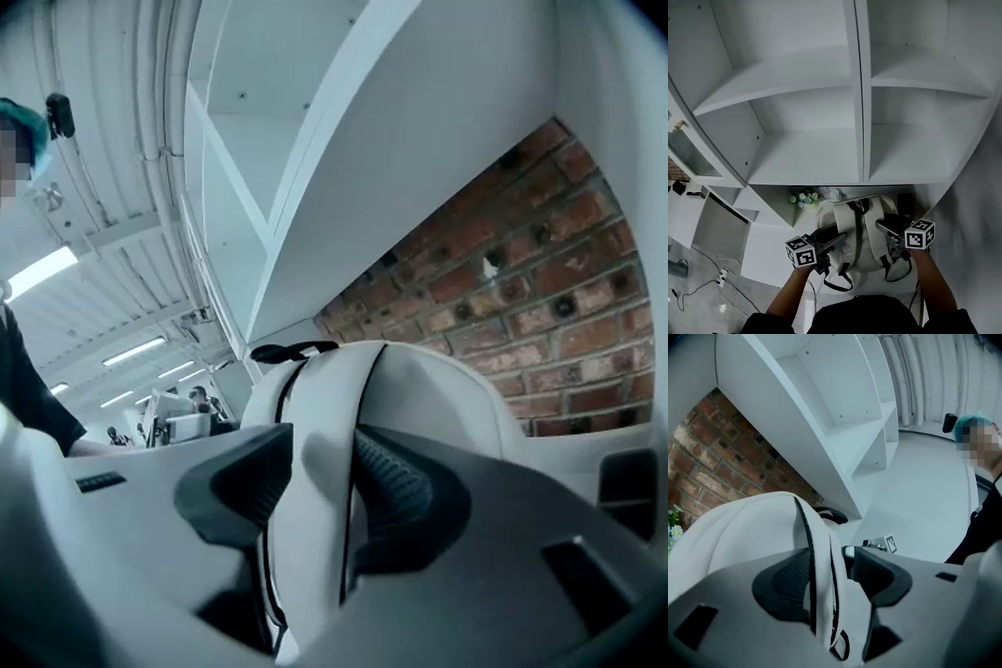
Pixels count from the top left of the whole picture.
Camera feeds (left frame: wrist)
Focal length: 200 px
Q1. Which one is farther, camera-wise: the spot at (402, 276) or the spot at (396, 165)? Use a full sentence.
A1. Of the pair the spot at (402, 276) and the spot at (396, 165), the one farther out is the spot at (402, 276).

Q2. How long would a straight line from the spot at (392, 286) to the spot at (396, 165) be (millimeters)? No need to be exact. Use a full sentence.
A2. Measured in 3D, the distance from the spot at (392, 286) to the spot at (396, 165) is 339 millimetres.

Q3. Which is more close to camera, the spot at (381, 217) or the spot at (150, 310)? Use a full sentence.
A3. Weighing the spot at (381, 217) against the spot at (150, 310) for camera distance, the nearer is the spot at (381, 217).

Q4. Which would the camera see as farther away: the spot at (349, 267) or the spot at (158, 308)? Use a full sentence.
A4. For the spot at (349, 267) versus the spot at (158, 308), the deeper object is the spot at (158, 308).

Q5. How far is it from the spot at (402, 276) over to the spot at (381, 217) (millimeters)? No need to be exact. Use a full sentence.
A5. The 3D distance between the spot at (402, 276) and the spot at (381, 217) comes to 234 millimetres.

